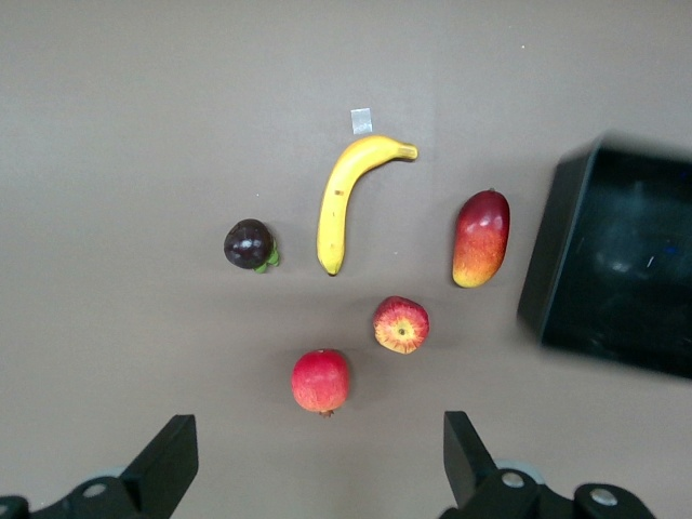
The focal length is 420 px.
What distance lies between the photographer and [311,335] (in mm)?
576

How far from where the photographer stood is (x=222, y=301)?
573 millimetres

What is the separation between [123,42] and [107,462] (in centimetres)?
58.9

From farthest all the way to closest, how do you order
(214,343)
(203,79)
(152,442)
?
(214,343) → (203,79) → (152,442)

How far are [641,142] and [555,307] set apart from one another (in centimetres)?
23.3

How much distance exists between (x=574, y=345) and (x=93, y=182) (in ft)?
2.232

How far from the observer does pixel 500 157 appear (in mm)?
530

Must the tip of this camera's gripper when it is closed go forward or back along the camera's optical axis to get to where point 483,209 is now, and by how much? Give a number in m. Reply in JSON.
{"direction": "forward", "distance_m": 0.325}

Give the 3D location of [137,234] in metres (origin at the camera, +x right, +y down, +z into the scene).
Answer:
(-0.285, -0.041, 0.562)

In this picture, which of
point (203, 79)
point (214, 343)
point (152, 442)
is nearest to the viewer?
point (152, 442)

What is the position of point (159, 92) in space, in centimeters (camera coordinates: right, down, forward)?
(-24.3, -21.9, 53.1)

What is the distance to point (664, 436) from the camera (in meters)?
0.581

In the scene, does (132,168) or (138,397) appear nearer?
(132,168)

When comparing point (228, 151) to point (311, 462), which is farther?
point (311, 462)

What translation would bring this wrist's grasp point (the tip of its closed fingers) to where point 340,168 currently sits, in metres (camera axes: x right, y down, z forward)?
(-0.001, -0.177, 0.337)

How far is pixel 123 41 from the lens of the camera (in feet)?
1.715

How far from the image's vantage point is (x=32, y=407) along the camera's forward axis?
2.001ft

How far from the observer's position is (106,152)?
0.546 meters

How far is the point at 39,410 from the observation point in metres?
0.611

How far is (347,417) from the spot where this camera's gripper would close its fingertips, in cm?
45.7

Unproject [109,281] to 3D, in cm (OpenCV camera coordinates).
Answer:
(-33.1, 2.4, 57.4)

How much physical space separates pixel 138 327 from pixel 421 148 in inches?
17.90

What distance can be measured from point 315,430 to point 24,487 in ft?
1.495

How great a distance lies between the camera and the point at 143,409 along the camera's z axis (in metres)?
0.604

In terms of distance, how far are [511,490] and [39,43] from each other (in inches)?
27.24

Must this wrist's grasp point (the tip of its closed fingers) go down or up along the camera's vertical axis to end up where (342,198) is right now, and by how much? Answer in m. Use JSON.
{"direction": "up", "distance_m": 0.142}
